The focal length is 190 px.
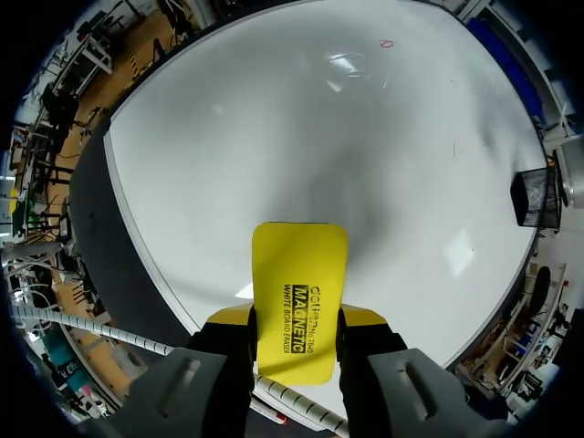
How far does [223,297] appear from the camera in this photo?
0.155 metres

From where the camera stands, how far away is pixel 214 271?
15.4cm

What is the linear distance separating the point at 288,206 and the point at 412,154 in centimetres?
12.8

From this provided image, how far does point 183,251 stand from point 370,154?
188mm

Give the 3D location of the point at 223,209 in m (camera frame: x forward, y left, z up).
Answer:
(0.152, 0.062, 0.012)

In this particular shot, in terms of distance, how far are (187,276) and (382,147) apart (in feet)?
0.701

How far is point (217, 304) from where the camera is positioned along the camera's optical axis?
0.155 meters

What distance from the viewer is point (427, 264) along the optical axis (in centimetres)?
15.4

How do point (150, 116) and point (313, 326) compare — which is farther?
point (150, 116)

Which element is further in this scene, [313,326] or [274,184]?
[274,184]

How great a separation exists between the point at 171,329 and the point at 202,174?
0.171 metres

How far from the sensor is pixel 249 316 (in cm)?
8.1

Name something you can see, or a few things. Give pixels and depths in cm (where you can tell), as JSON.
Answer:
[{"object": "holder", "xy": [534, 197]}, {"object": "eraser", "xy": [296, 297], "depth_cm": 8.8}]

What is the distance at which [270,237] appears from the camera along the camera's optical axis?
0.089 metres

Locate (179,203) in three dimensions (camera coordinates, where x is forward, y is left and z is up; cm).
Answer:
(15.2, 10.7, 1.8)

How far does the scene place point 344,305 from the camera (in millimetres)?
96

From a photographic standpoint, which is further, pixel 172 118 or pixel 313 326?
pixel 172 118

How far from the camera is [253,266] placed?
0.089m
